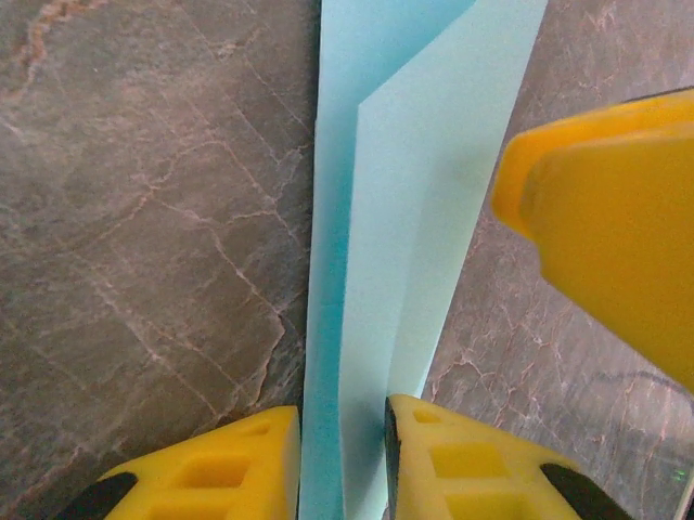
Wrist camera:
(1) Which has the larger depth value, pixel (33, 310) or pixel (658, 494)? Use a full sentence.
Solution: Of the two, pixel (33, 310) and pixel (658, 494), the farther is pixel (658, 494).
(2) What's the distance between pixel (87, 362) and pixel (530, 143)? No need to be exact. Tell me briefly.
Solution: The Euclidean distance from pixel (87, 362) to pixel (530, 143) measures 8 centimeters.
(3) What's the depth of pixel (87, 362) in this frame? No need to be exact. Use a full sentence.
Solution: Relative to the camera, pixel (87, 362) sits at a depth of 7 centimeters.
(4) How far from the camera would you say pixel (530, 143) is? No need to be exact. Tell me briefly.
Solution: The camera depth at pixel (530, 143) is 7 centimeters.
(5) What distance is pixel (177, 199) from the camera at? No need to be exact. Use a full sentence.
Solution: From the viewpoint of this photo, pixel (177, 199) is 8 centimeters away.
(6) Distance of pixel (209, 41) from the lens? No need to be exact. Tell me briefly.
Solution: Pixel (209, 41) has a depth from the camera of 8 centimeters.
